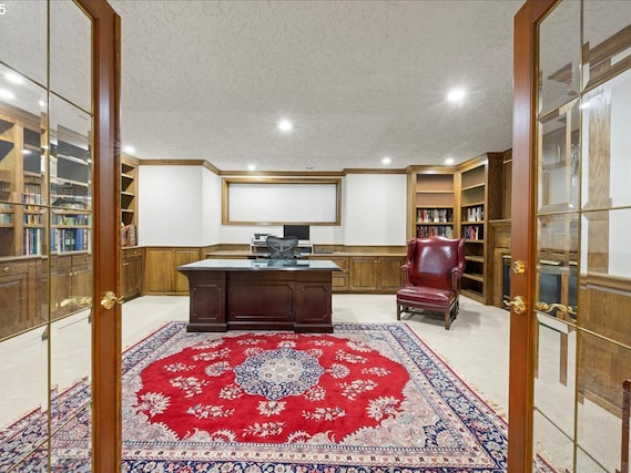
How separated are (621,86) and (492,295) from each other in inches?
180

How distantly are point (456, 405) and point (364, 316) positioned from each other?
2.13 meters

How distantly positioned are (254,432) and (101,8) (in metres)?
2.19

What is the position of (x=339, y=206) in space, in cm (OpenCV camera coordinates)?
(52, -65, 613)

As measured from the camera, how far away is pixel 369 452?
1551 millimetres

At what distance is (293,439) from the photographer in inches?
63.8

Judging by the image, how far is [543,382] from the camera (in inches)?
42.1

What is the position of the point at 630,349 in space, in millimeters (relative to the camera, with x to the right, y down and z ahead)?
(902, 325, 824)

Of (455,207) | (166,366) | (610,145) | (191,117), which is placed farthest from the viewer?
(455,207)

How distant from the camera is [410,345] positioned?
10.0 ft

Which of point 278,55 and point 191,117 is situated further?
point 191,117

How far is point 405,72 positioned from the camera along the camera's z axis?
231 cm

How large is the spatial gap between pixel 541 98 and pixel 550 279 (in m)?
0.69

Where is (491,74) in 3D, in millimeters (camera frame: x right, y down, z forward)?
(1447, -1333, 2339)

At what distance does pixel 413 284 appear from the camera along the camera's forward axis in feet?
13.9

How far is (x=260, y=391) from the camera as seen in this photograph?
208cm

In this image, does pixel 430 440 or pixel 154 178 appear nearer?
pixel 430 440

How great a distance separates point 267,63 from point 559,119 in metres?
1.95

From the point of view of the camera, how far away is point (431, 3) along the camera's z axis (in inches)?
64.4

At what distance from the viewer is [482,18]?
1.74 metres

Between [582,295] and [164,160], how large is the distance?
5.80m

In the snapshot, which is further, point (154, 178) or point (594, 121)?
point (154, 178)

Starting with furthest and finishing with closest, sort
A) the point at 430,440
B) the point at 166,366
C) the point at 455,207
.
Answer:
1. the point at 455,207
2. the point at 166,366
3. the point at 430,440
